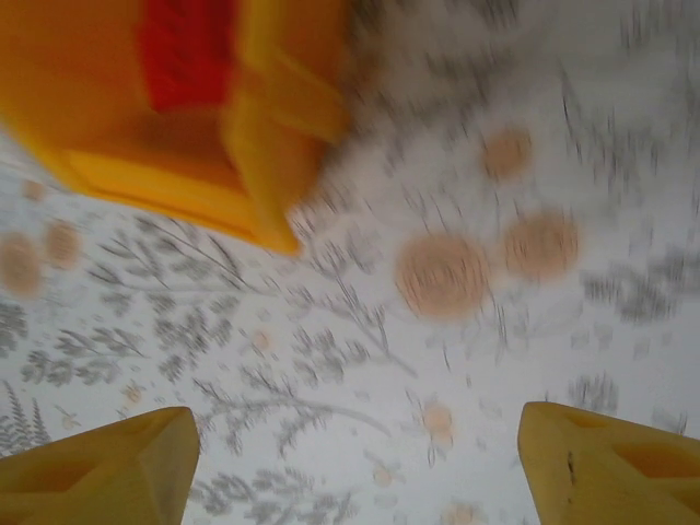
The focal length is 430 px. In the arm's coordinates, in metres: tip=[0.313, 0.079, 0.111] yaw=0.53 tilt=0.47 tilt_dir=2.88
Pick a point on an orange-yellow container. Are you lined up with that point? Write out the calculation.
Orange-yellow container: at (286, 108)
Going straight down, the gripper lands at: (431, 319)
Gap right in the image ≈ -0.034 m
Gap up in the image ≈ 0.078 m
Image right, in the arm's axes = (cos(yaw), sin(yaw)) = (cos(0.53), sin(0.53)) = (0.863, 0.506)
Image up, in the arm's axes = (-sin(yaw), cos(yaw)) = (-0.506, 0.863)
Move = gap right × image right + gap up × image up = -0.034 × (0.863, 0.506) + 0.078 × (-0.506, 0.863) = (-0.069, 0.050) m
Target = tip + move = (0.313, 0.079) + (-0.069, 0.050) = (0.244, 0.129) m
Length of the move = √((-0.069)² + 0.050²) = 0.085 m
Lined up (within 0.02 m)? 0.085 ≥ 0.02, so no
